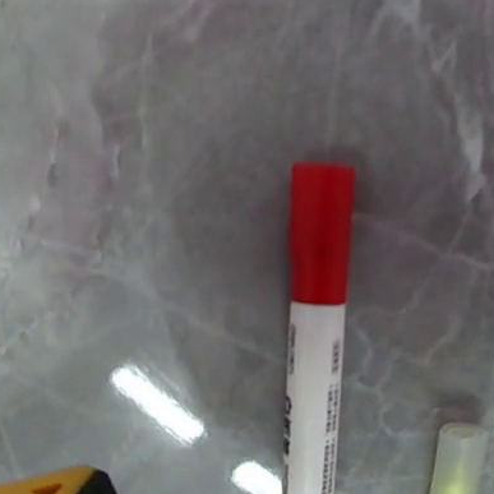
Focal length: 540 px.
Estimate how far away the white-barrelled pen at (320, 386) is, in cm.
15.4
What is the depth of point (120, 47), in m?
0.156
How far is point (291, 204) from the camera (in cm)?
14.6
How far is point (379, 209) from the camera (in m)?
0.157
